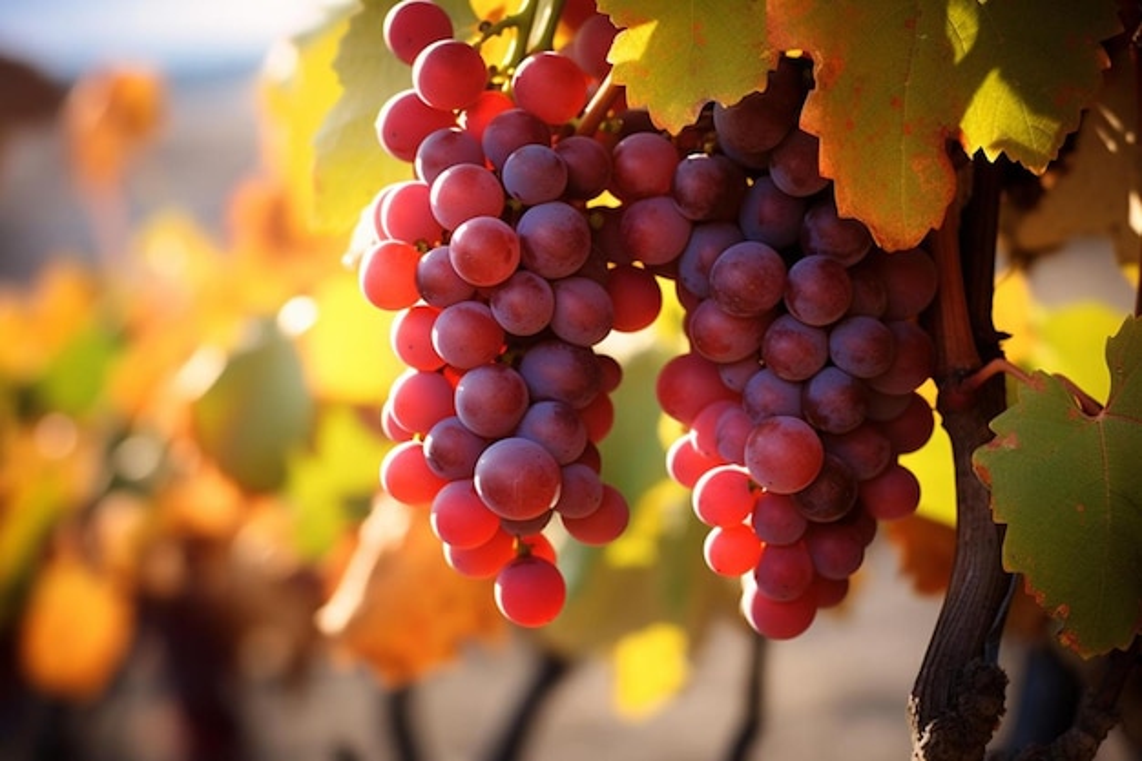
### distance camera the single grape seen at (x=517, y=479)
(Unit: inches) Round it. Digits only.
20

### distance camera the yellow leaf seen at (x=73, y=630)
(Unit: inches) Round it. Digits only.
45

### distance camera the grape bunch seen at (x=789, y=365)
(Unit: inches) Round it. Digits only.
21

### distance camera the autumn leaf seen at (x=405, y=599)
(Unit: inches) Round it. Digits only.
31

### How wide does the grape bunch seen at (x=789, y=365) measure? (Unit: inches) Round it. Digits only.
3

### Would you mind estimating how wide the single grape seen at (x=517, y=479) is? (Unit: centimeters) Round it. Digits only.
2

